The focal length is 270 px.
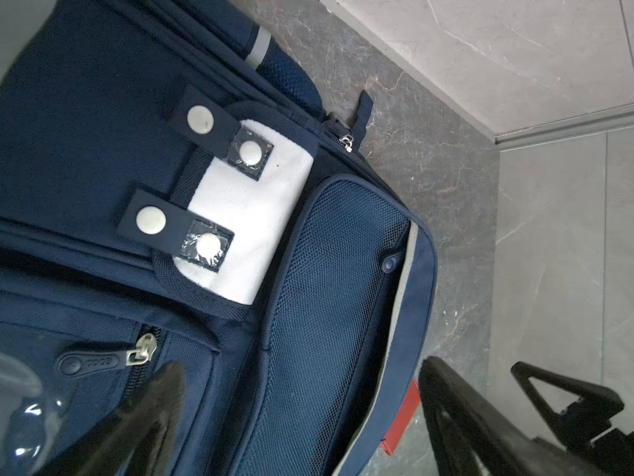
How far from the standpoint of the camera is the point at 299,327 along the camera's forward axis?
183 mm

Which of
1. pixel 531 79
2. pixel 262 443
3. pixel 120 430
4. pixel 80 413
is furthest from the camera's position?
pixel 531 79

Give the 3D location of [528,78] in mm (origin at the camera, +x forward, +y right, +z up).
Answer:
(511, 397, 281)

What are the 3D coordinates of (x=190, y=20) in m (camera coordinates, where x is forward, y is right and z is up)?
(0.152, -0.077, 0.123)

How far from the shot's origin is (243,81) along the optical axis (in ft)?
0.53

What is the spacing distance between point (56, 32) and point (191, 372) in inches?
6.84

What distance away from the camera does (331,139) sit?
0.684 feet

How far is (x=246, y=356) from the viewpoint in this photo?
0.580 ft

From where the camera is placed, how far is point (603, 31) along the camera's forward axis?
1.307 ft

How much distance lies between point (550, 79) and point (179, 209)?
681mm

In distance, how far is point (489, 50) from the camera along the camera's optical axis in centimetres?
45.5

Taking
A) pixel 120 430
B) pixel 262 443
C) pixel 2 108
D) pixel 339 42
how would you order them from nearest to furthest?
pixel 120 430 < pixel 2 108 < pixel 262 443 < pixel 339 42

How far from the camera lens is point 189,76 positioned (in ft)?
0.48

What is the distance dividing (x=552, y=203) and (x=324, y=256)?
742 mm

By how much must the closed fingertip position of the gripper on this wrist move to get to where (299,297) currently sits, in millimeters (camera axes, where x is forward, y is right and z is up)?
(84, -6, 10)

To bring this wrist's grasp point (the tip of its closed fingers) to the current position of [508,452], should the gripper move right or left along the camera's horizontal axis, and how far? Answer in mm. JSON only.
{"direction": "right", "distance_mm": 45}

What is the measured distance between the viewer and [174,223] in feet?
0.48

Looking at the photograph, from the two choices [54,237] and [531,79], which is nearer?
[54,237]

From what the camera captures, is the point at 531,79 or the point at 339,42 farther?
the point at 531,79

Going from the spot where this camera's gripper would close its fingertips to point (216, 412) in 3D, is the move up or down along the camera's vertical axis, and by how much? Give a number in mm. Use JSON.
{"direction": "down", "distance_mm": 55}

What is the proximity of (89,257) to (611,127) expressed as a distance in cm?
91.1

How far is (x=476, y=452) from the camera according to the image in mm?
69

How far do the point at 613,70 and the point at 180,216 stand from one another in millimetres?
722

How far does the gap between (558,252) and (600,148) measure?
0.23m

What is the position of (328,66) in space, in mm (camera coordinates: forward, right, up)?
(338, 14, 207)

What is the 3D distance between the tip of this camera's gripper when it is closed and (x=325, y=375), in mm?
112

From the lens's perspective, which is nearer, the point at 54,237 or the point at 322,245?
the point at 54,237
